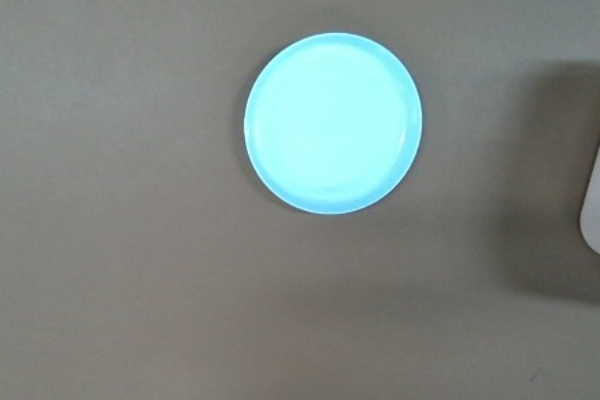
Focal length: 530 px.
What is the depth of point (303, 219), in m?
0.593
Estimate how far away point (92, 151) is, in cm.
58.1
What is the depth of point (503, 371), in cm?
62.8
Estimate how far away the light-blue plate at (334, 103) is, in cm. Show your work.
Real size ≈ 18.4 cm
Edges: (332, 33), (332, 213)
Size in pixels = 213 − 33 = 180 px
Depth = focal length × real size / size in pixels = 530 × 18.4 / 180 = 54.2 cm
